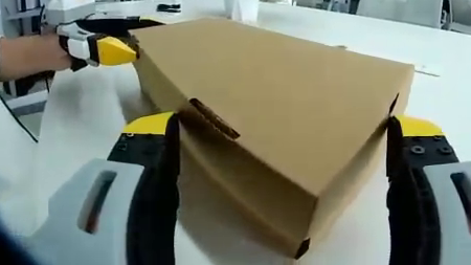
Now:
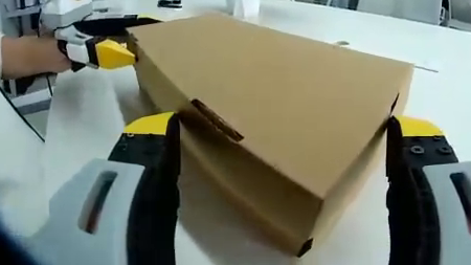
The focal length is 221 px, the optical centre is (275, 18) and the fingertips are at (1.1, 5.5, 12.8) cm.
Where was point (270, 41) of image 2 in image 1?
[269, 43]
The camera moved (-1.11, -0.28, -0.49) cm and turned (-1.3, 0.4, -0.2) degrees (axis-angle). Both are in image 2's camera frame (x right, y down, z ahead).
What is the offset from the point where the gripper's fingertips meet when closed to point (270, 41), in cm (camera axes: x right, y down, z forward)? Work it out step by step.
Match in image 1: (269, 43)
Lens distortion: small
Corrected for the turn = (269, 43) rotated by (1.3, -0.4, 0.2) degrees = (267, 38)
Shift in x = 267 − 270 = -3 px, too small to triangulate
Depth by eye ≈ 20.8 cm
Right of the camera = (x − centre x) × depth ÷ focal length = (270 − 275) × 20.8 ÷ 221 = -0.5 cm
Down from the camera = (y − centre y) × depth ÷ focal length = (41 − 18) × 20.8 ÷ 221 = 2.2 cm
Offset = (right, down, depth) − fingertips = (-0.5, 2.2, 20.8) − (1.1, 5.5, 12.8) = (-1.6, -3.3, 8.0) cm
Between the fingers? no
